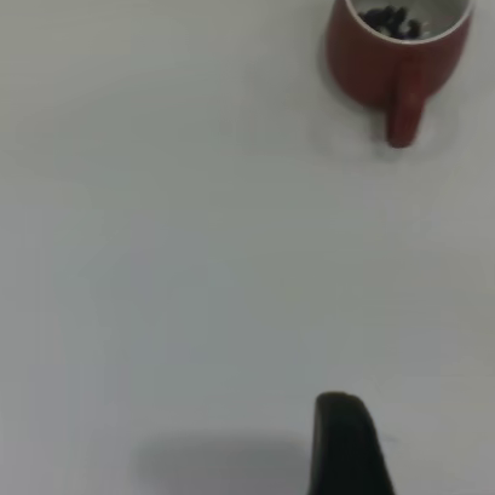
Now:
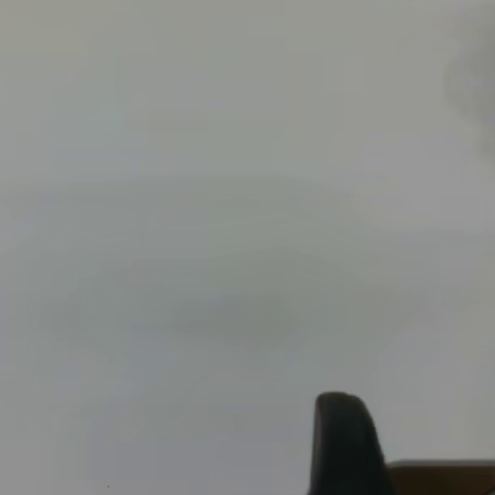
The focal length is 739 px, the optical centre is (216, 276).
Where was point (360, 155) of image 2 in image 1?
[413, 162]
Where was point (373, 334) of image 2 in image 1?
[421, 366]
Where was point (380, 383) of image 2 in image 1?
[426, 418]
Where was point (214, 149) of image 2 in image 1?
[258, 157]
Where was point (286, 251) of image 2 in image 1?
[333, 274]
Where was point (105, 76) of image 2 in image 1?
[141, 72]
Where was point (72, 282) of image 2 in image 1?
[117, 310]
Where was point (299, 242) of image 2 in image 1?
[347, 265]
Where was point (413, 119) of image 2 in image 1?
[474, 116]
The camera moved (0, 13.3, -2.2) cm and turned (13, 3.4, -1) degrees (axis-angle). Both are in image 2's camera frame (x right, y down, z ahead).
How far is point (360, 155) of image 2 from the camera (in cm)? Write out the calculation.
In image 1: (413, 162)
Lens distortion: small
With the camera's turn undone = (413, 162) rotated by (-13, -3.4, 1) degrees = (366, 334)
Shift in y = 334 - 155 = 179 px
Pixels from centre = 334 - 276 = 58 px
Depth = (focal length * move down - pixels from centre * move ahead) / shift = (739 * 13.3 - 58 * (-2.2)) / 179 = (9828.7 - (-127.6)) / 179 = 9956.3 / 179 = 55.6 cm
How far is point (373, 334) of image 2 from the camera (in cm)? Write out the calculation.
In image 1: (421, 366)
Lens distortion: small
With the camera's turn undone = (421, 366) rotated by (-13, -3.4, 1) degrees = (381, 545)
Shift in y = 545 - 334 = 211 px
Pixels from centre = 545 - 276 = 269 px
Depth = (focal length * move down - pixels from centre * move ahead) / shift = (739 * 13.3 - 269 * (-2.2)) / 211 = (9828.7 - (-591.8)) / 211 = 10420.5 / 211 = 49.4 cm
